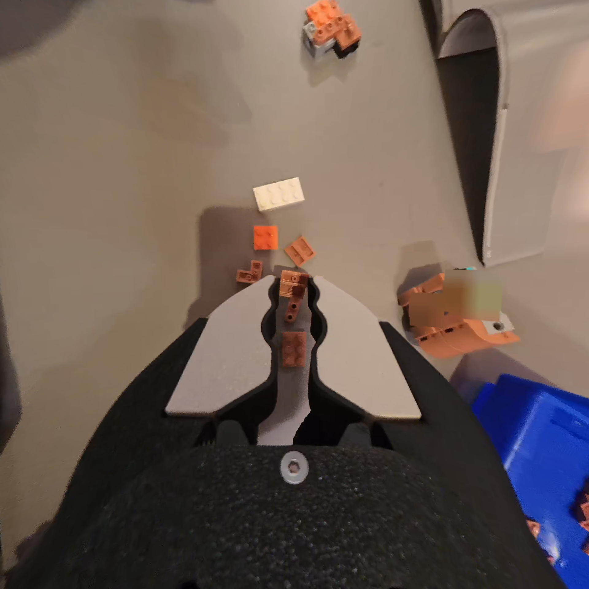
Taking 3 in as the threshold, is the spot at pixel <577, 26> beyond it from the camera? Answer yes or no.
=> Yes
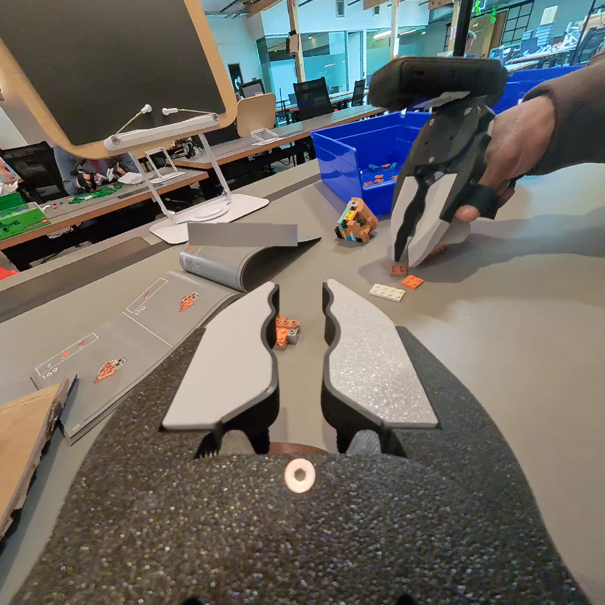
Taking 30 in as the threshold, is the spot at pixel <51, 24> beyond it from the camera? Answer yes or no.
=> No
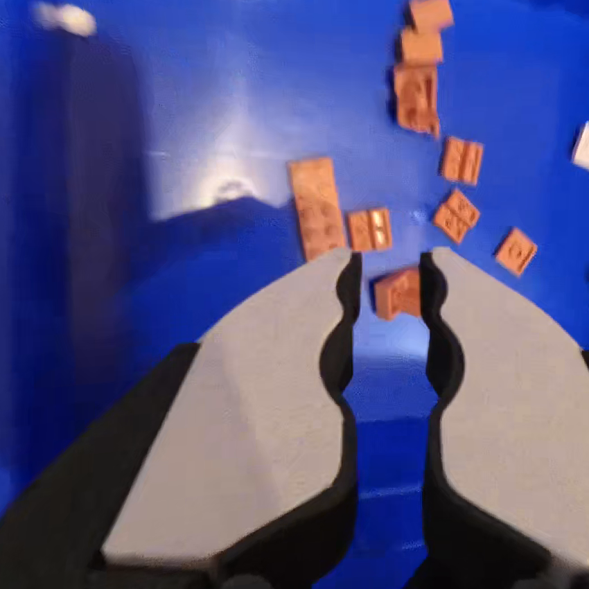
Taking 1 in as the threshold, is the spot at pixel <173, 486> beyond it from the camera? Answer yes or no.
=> Yes
